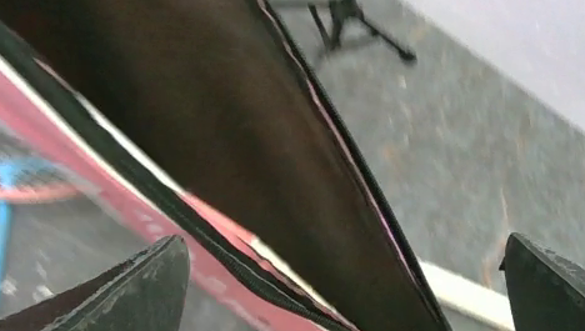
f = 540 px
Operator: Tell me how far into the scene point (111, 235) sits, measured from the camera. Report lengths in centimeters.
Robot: 43.5 cm
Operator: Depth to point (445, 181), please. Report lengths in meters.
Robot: 0.547 m
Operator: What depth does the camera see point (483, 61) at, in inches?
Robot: 28.0 in
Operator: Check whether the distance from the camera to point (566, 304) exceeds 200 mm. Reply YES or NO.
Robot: NO
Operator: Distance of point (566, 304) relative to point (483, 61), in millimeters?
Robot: 667 mm
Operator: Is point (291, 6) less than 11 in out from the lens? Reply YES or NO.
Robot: NO
